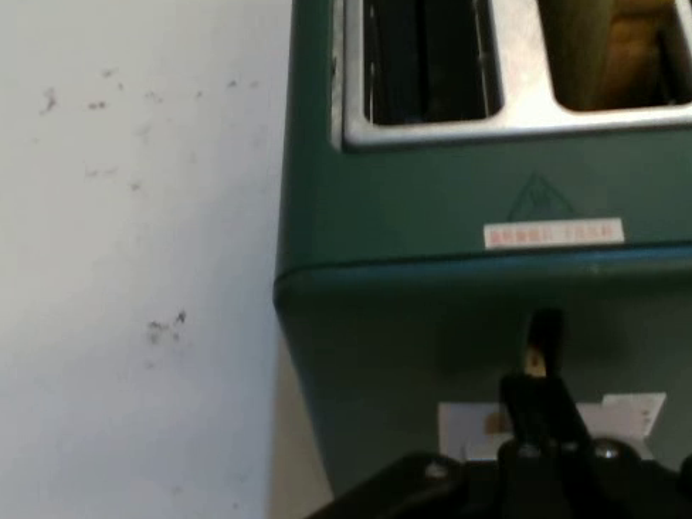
<question>I want to know how far the bread at (623, 23) is from the camera. Give it in cm. Leave out the unit.</question>
<answer>22.9</answer>
<question>Length of the straight line joining the bread at (623, 23) and the pale lever at (536, 360) in cm? Leave out the unit.</question>
<answer>9.4</answer>
<question>Depth estimate for the pale lever at (536, 360), please. Give it in cm. Leave out the unit.</question>
<answer>21.2</answer>
